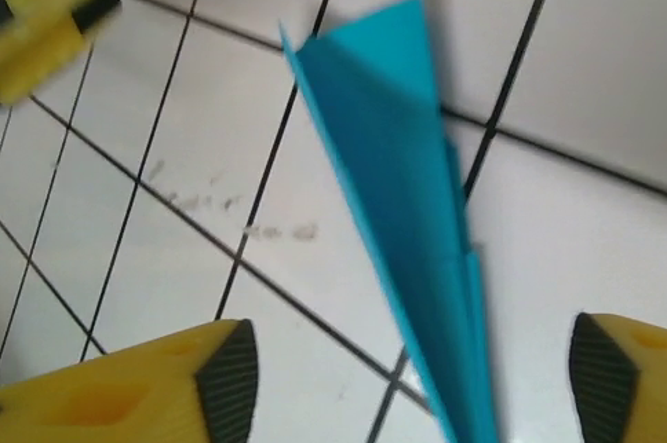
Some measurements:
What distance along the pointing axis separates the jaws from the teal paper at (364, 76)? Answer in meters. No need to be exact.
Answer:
0.14 m
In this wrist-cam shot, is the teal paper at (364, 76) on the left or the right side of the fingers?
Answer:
left
